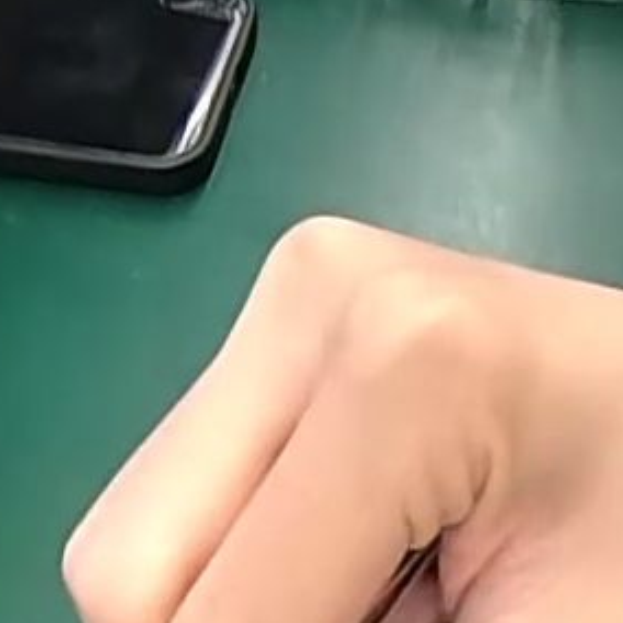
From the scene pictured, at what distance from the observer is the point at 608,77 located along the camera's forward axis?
0.339 meters

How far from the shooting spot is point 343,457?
16.2cm

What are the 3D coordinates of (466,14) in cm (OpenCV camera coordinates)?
(4.7, -9.0, 36.6)

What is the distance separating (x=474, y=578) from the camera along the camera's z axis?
17.9 cm

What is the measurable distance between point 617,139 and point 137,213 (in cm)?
12.6

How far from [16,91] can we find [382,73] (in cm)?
10.0

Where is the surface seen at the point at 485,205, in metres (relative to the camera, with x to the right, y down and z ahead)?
(0.044, -0.027, 0.306)

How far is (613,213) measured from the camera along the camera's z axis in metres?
0.305

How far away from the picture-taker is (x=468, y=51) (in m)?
0.355

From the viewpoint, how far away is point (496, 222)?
11.95 inches

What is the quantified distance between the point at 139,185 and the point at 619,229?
0.118 m

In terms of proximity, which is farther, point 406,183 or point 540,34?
point 540,34

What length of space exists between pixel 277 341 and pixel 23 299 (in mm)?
121

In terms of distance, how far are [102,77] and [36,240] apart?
52mm

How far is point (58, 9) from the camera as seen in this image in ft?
1.120

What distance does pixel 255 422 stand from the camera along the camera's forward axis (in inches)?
7.00

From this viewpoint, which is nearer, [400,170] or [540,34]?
[400,170]

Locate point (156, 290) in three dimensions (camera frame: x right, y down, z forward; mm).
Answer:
(-35, -5, 286)

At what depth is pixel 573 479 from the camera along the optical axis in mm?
172
